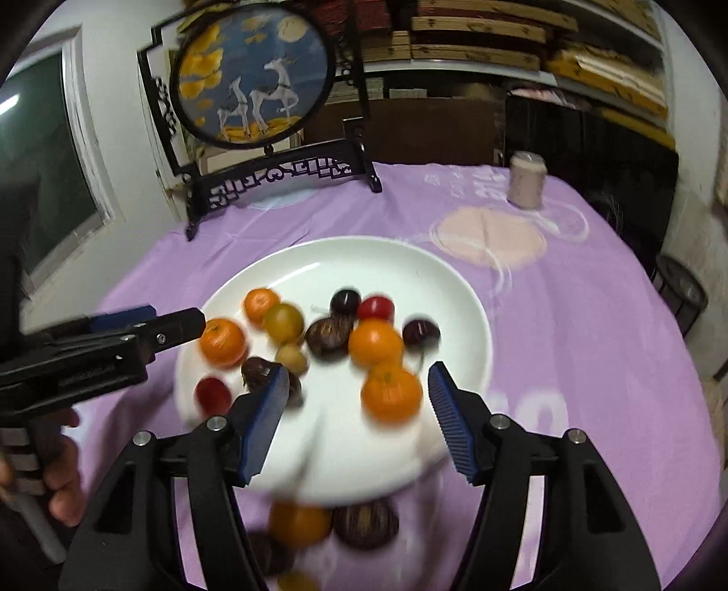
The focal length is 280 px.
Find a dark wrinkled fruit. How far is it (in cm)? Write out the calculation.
Location: (327, 337)
Edges: (323, 359), (332, 316)
Apparent span = √((332 - 323)² + (359 - 316)²) = 44 px
True span ≈ 3.5 cm
Depth = focal length · true span / apparent span = 280 · 3.5 / 44 = 22.3 cm
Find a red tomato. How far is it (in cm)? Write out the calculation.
Location: (377, 306)
Edges: (358, 306), (394, 309)
Apparent span = √((394 - 358)² + (309 - 306)²) = 36 px
True span ≈ 2.9 cm
Depth = focal length · true span / apparent span = 280 · 2.9 / 36 = 22.6 cm
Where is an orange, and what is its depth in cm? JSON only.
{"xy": [390, 390], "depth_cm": 16.0}
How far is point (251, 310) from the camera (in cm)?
23.9
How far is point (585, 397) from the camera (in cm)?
15.9
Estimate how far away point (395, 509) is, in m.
0.136
